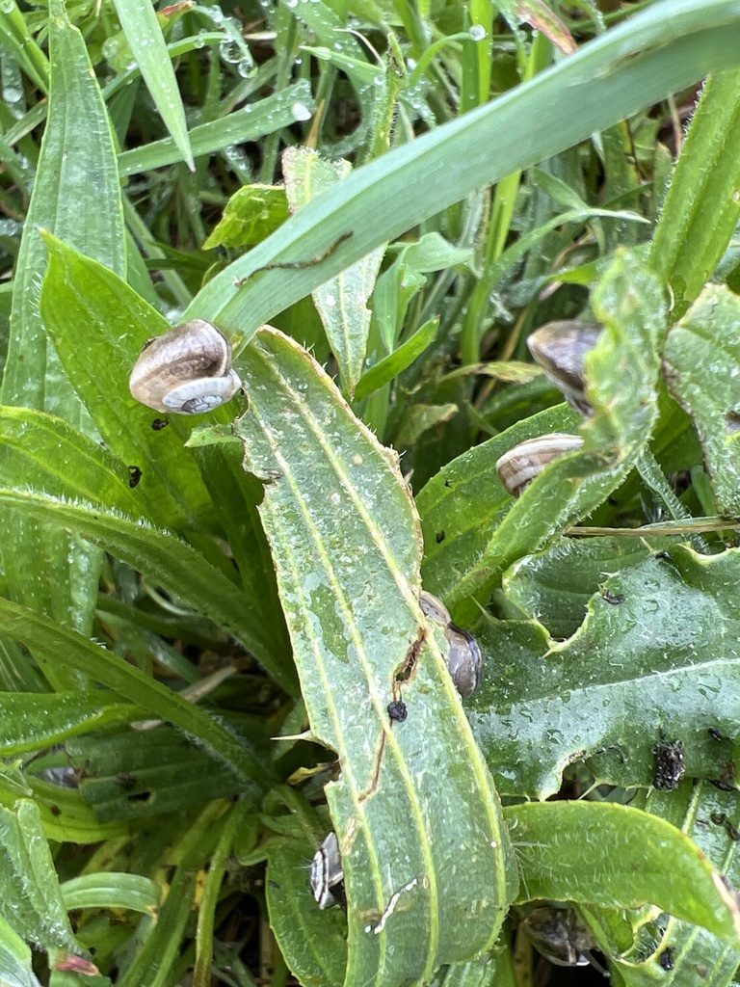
Does the broad green leaf seen at (x=567, y=473) measure wider than 0.03m across? Reply YES or NO.
NO
the snail shell seen at (x=186, y=370) broader than 0.03m
Reply YES or NO.
NO
Say how far the broad green leaf seen at (x=567, y=473) is from the snail shell seen at (x=186, y=370). Use m. Roughly is fine. Leave out the unit.
0.05
